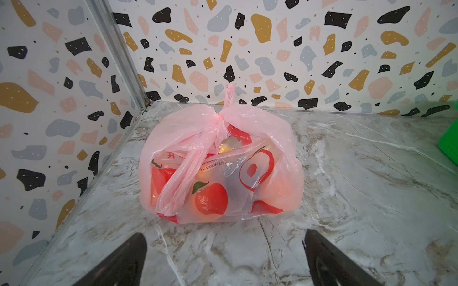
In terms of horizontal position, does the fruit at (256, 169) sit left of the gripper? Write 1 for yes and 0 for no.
0
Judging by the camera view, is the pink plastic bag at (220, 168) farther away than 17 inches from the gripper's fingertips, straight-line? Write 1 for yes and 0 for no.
0
